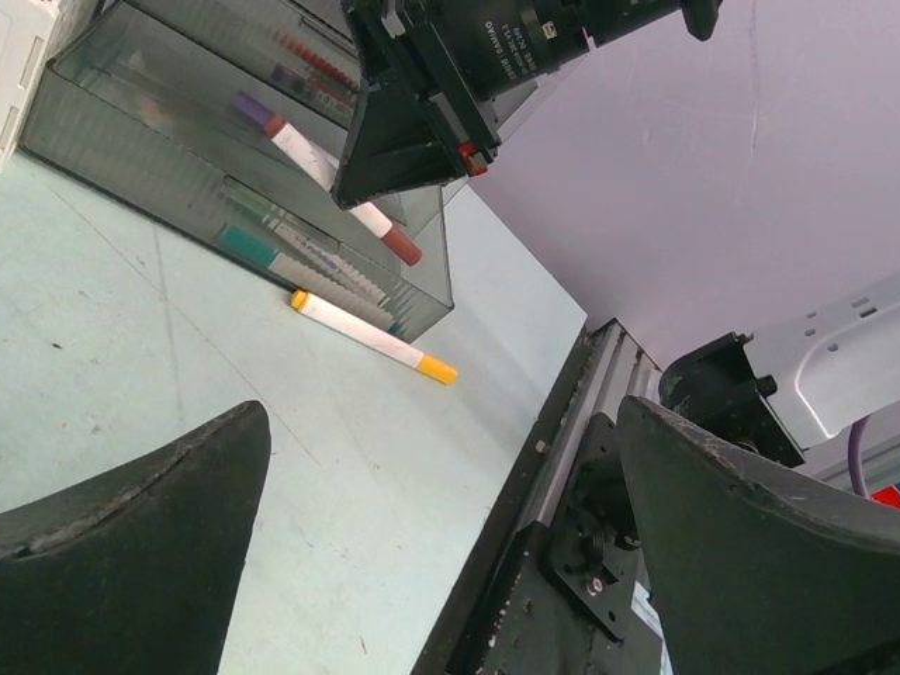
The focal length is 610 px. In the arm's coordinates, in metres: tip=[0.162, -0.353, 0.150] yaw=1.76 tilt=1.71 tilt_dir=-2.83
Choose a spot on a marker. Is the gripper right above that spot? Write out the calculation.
Marker: pixel (310, 305)
Spot straight below the gripper: (191, 622)
Error right in the picture ≈ 0.006 m
Error up in the picture ≈ 0.183 m
Picture right, in the arm's axes = (cos(yaw), sin(yaw)) = (cos(1.76), sin(1.76)) = (-0.188, 0.982)
Picture up, in the arm's axes = (-sin(yaw), cos(yaw)) = (-0.982, -0.188)
Move = error right × picture right + error up × picture up = 0.006 × (-0.188, 0.982) + 0.183 × (-0.982, -0.188) = (-0.181, -0.029) m
Goal = tip + move = (0.162, -0.353) + (-0.181, -0.029) = (-0.019, -0.382) m
Distance to move = √((-0.181)² + (-0.029)²) = 0.183 m
Lined up (within 0.02 m)? 0.183 ≥ 0.02, so no
